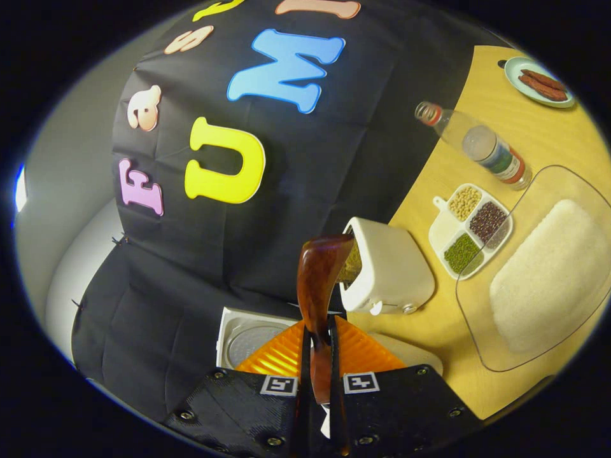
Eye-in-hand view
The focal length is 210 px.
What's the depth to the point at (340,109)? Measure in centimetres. Approx. 47.8cm.
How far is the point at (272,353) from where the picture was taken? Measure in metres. Approx. 0.089m.
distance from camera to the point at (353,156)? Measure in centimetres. Approx. 56.2cm.
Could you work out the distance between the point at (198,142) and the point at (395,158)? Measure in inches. Approx. 25.8in.
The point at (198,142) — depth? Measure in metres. Approx. 0.584m.
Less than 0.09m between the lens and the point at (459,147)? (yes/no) No.
